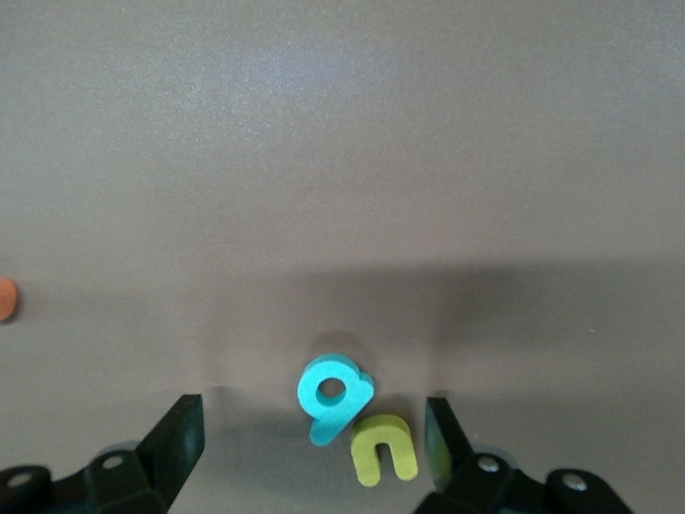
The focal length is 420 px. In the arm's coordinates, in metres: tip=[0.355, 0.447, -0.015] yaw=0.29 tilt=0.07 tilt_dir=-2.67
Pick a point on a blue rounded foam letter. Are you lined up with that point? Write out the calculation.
Blue rounded foam letter: pixel (334, 412)
Going straight down, the gripper lands at: (317, 409)
Error right in the image ≈ 0.007 m
Error up in the image ≈ 0.004 m
Image right, in the arm's axes = (cos(yaw), sin(yaw)) = (cos(0.29), sin(0.29)) = (0.958, 0.286)
Image up, in the arm's axes = (-sin(yaw), cos(yaw)) = (-0.286, 0.958)
Move = error right · image right + error up · image up = 0.007 · (0.958, 0.286) + 0.004 · (-0.286, 0.958) = (0.006, 0.006) m
New position = tip + move = (0.355, 0.447) + (0.006, 0.006) = (0.361, 0.453) m
Distance to move = √(0.006² + 0.006²) = 0.008 m
Lined up (within 0.02 m)? 0.008 < 0.02, so yes
